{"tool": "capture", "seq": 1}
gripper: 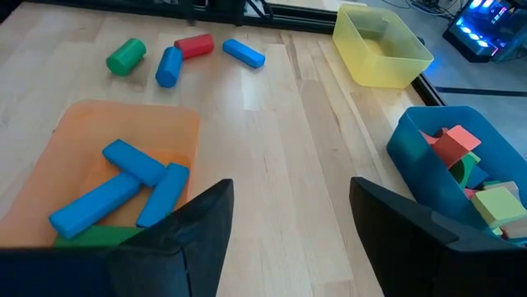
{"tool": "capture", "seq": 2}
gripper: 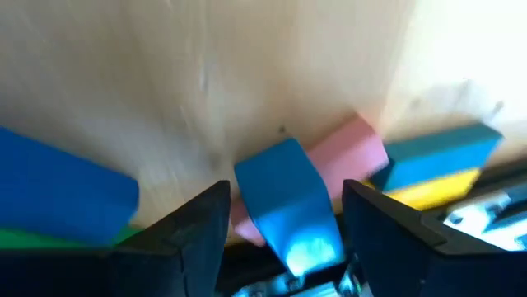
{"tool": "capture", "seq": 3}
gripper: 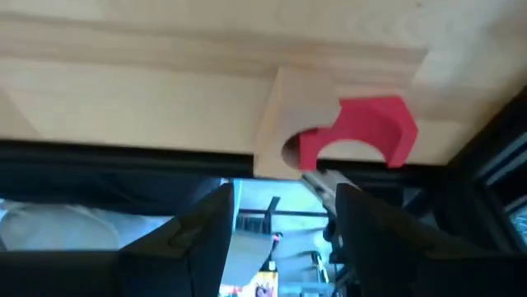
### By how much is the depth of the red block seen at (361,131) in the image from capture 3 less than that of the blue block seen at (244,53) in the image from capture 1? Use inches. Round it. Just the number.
12

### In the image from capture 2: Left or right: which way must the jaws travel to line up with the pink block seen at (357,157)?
right

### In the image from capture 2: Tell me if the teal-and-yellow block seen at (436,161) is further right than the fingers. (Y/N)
Y.

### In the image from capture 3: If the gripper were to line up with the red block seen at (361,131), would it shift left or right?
right

